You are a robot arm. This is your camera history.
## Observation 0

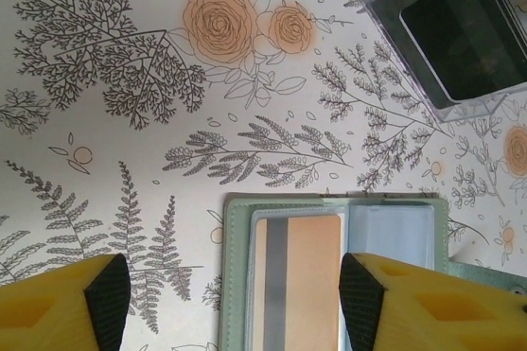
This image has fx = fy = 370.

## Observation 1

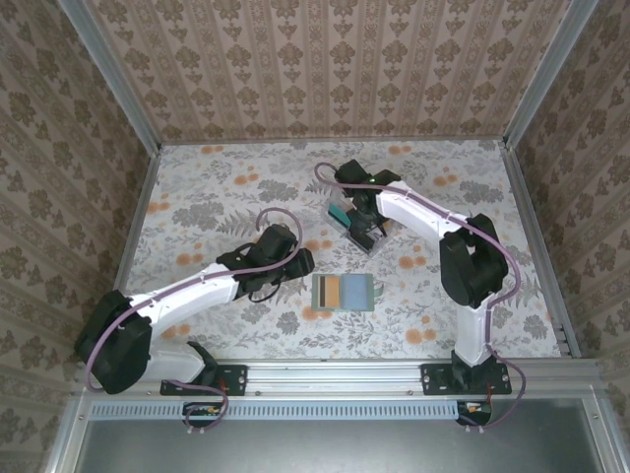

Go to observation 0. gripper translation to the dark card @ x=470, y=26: right: 13.3 cm / up: 3.8 cm / forward: 14.0 cm
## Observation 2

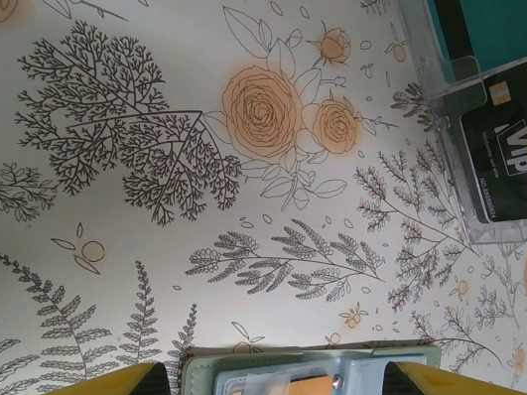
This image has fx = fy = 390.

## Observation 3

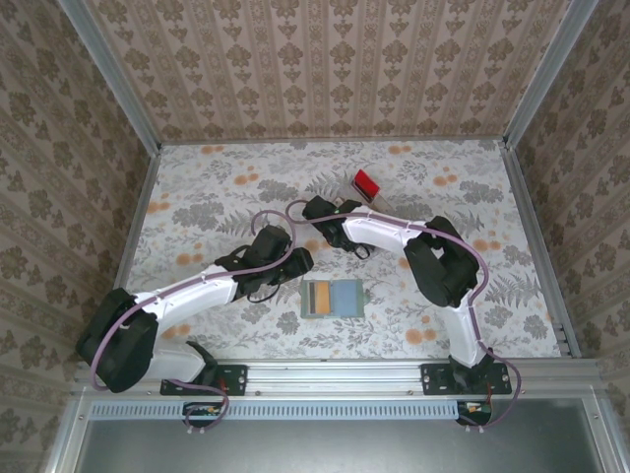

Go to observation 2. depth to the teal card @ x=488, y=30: 20.0 cm
